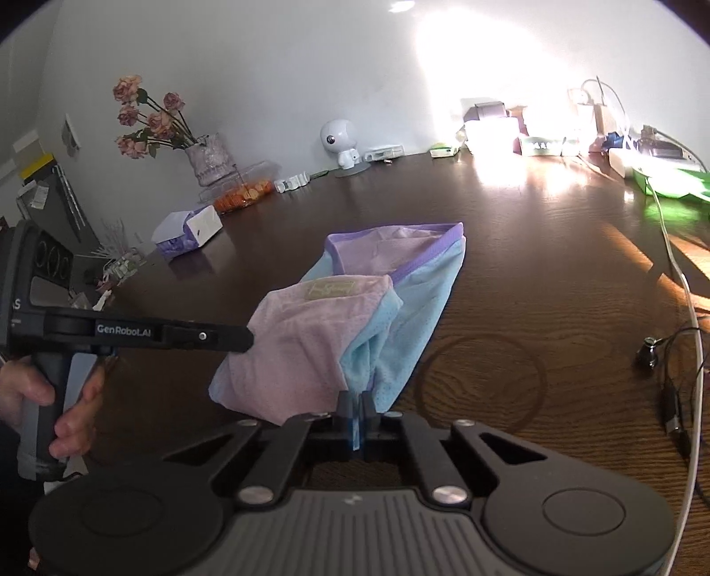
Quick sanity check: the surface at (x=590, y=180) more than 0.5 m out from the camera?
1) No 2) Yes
1
